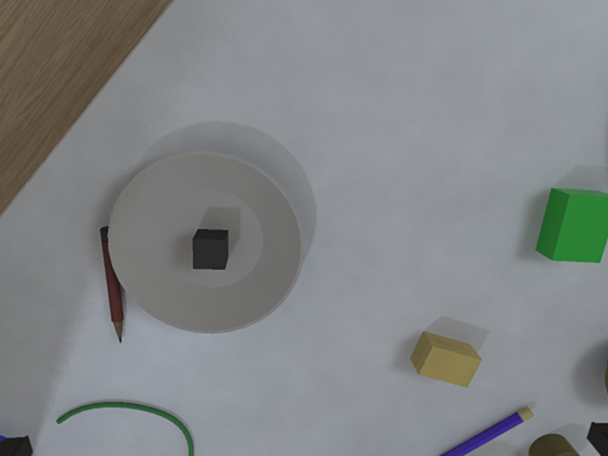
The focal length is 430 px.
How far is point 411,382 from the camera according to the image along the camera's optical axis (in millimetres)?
435

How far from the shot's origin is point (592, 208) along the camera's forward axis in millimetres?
362

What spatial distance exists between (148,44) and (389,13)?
0.185 metres

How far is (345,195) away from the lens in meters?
0.370

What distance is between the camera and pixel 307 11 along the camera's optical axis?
0.324 metres

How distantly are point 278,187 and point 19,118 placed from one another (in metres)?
1.209

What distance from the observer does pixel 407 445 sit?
45.9cm

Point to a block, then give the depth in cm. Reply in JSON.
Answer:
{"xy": [210, 249], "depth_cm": 34.6}

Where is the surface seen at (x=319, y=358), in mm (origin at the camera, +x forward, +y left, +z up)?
(419, -15, -127)

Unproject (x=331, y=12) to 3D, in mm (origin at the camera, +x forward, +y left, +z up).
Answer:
(326, -21, 163)

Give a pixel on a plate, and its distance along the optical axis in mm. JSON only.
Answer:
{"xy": [192, 205], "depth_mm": 360}

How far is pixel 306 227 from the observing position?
37.7 centimetres

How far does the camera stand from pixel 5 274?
0.372m

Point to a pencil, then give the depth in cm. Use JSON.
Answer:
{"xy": [491, 432], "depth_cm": 45.1}

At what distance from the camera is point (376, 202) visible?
37.4 centimetres

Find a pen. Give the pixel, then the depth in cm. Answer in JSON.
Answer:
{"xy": [112, 286], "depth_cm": 37.1}

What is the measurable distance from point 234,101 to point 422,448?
0.402 meters

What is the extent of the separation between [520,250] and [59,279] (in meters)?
0.417
